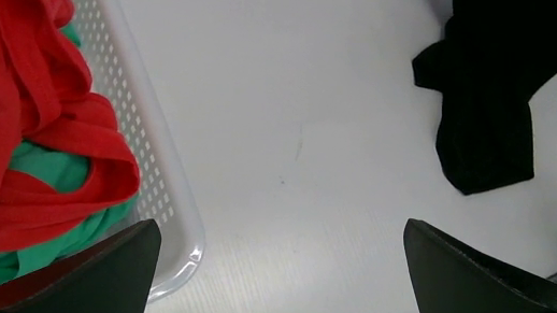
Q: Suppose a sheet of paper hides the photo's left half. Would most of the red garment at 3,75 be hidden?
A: yes
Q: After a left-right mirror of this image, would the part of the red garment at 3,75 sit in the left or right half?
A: right
